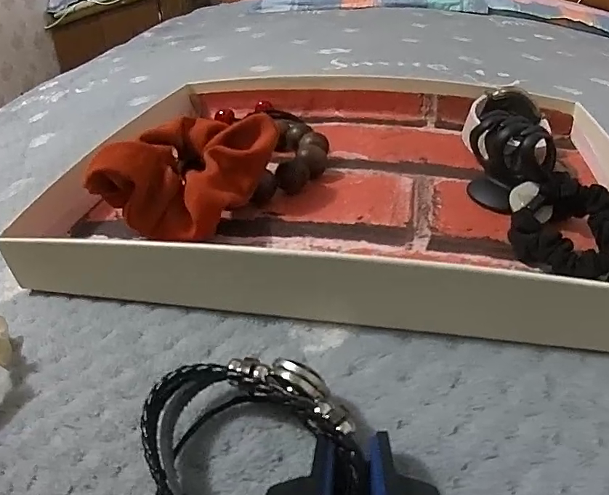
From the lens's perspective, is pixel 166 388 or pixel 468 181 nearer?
pixel 166 388

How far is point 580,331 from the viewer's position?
0.453ft

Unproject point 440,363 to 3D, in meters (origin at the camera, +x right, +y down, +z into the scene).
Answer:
(0.048, 0.040, 0.149)

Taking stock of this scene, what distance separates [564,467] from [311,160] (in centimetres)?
20.2

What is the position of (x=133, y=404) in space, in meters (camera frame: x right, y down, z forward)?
(-0.064, 0.054, 0.148)

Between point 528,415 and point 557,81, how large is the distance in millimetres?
525

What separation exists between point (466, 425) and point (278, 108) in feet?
1.00

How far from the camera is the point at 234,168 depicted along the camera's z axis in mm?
218

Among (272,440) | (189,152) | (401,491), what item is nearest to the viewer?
(401,491)

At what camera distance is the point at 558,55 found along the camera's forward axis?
667mm

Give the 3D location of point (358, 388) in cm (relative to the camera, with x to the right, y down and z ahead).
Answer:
(1.8, 4.7, 14.5)

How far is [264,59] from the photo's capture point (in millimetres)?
607

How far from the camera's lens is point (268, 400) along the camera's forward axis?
140 millimetres

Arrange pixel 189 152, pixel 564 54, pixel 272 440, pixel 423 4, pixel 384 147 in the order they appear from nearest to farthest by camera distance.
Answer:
pixel 272 440, pixel 189 152, pixel 384 147, pixel 564 54, pixel 423 4

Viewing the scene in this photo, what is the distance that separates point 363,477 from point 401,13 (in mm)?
1167

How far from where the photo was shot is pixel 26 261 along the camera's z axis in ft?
0.64

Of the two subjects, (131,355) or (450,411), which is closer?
(450,411)

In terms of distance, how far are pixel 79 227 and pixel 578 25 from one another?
1.38 metres

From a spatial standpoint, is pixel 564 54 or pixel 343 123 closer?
pixel 343 123

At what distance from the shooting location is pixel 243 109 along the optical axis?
0.37 m

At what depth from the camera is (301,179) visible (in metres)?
0.25

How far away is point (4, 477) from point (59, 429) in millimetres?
31

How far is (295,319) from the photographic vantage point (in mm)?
174
